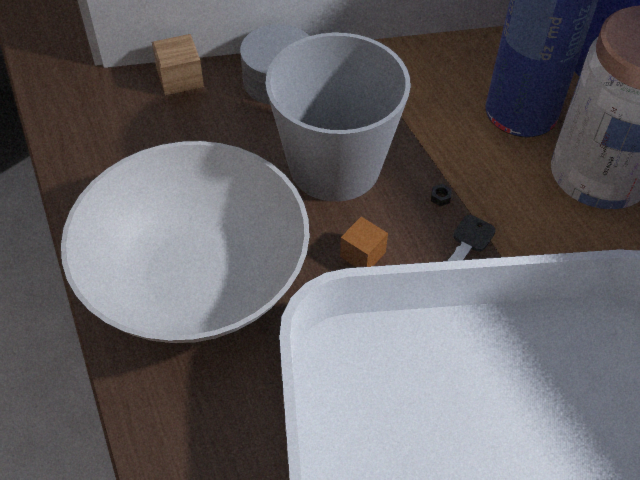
How about the bowl, does it exceed 3.2 in across?
A. No
B. Yes
B
I'm about to grab the block at 178,64. How wide is it?
A. 0.6 in
B. 0.8 in
C. 1.8 in
D. 1.2 in
D
Please give distance of the bowl at 185,241 from the key at 471,236.
A. 4.8 in
B. 7.3 in
B
The bowl — depth?
A. 9.9 in
B. 21.7 in
C. 47.6 in
B
